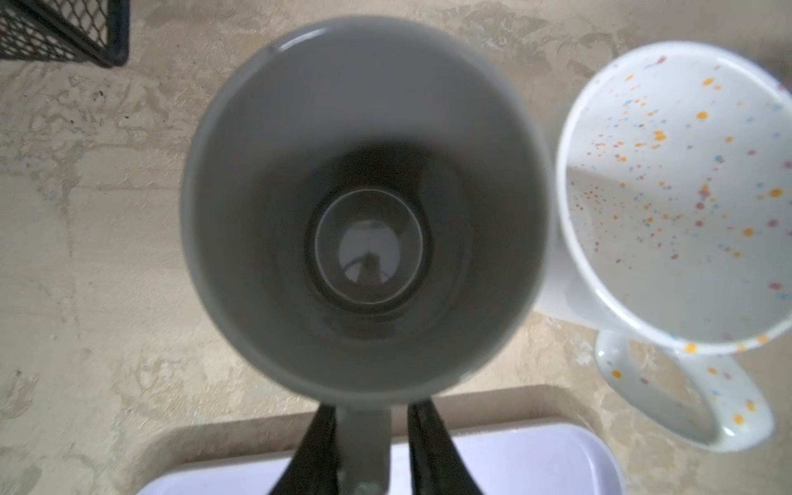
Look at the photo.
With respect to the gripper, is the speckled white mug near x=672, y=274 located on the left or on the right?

right

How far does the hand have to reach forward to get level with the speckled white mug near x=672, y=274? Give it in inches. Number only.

1.4

